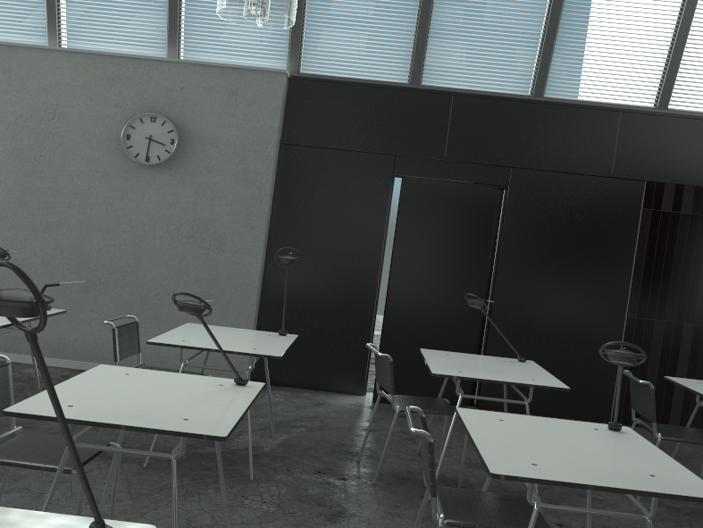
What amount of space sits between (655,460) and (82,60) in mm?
5271

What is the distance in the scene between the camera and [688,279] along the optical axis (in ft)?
21.0

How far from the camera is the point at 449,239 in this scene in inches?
251

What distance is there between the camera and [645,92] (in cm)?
637

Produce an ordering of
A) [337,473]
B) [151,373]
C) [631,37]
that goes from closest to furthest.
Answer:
1. [151,373]
2. [337,473]
3. [631,37]

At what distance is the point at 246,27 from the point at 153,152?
1.26m

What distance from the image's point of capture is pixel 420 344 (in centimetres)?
636

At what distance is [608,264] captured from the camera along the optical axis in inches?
253

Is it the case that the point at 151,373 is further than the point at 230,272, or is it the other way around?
the point at 230,272

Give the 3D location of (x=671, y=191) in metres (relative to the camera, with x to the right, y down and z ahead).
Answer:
(2.55, -0.58, 6.38)

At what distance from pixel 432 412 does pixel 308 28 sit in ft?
11.3

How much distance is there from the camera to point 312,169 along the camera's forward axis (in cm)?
644

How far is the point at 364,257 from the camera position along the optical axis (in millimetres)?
6456

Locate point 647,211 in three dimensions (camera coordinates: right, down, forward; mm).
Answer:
(2365, -422, 6387)

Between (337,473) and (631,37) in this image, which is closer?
(337,473)

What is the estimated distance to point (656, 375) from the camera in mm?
6452

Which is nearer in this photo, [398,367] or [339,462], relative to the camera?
[339,462]

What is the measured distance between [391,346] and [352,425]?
986 millimetres

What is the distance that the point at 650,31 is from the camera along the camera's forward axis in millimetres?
6202

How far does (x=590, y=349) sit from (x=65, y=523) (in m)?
5.46

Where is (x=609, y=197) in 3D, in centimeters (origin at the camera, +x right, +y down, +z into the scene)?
(207, -53, 641)

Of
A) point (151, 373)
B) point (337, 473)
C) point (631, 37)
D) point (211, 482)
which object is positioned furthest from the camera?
point (631, 37)

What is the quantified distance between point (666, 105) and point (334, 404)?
3.54 meters
